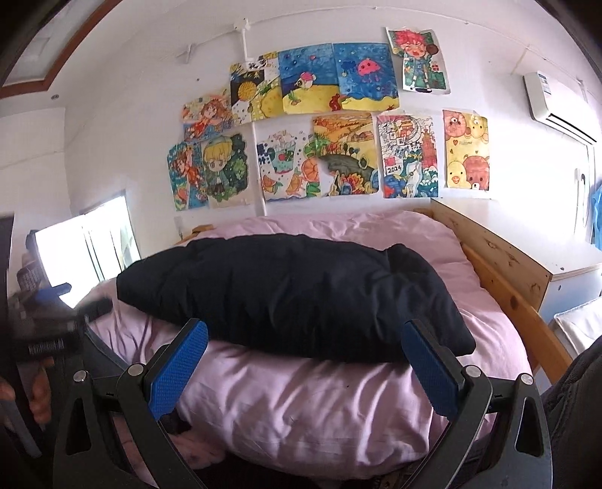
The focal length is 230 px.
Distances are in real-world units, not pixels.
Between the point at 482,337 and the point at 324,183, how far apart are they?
0.857 metres

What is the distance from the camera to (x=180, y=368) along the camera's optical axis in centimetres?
7.8

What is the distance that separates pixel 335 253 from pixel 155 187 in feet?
4.117

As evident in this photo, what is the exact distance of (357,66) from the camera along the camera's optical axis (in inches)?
29.16

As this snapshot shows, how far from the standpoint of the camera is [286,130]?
909 millimetres

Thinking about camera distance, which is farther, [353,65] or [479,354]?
[353,65]

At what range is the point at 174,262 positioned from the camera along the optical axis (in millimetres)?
348

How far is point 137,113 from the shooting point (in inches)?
37.15

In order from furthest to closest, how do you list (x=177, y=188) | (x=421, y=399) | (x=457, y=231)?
1. (x=177, y=188)
2. (x=457, y=231)
3. (x=421, y=399)

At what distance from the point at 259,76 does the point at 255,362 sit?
107.6 cm

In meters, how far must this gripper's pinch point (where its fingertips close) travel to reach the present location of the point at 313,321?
0.123

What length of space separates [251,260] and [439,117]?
984mm

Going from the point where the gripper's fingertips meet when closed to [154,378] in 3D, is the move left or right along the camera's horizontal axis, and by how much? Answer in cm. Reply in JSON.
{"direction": "left", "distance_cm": 5.4}

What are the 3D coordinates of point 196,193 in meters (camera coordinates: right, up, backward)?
(-0.555, 0.304, -1.089)

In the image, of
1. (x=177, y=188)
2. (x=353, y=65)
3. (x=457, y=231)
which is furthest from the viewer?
(x=177, y=188)

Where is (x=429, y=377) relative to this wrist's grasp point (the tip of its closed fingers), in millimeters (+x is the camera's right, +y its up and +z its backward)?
(50, -15, 53)

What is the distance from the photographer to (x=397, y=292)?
0.863 feet

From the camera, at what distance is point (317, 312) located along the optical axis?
0.807 ft

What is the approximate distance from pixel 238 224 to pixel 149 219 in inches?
29.91

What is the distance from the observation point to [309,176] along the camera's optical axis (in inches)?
38.25

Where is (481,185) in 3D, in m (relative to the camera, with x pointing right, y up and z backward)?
(0.815, 0.310, -0.824)

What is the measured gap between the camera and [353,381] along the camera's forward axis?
0.814ft

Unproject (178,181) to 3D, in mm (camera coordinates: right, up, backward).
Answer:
(-671, 377, -1079)

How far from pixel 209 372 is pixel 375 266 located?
26.9cm

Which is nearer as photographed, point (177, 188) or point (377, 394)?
point (377, 394)

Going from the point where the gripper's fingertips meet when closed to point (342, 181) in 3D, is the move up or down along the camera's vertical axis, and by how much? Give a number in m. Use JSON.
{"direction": "up", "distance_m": 0.336}

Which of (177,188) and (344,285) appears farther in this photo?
(177,188)
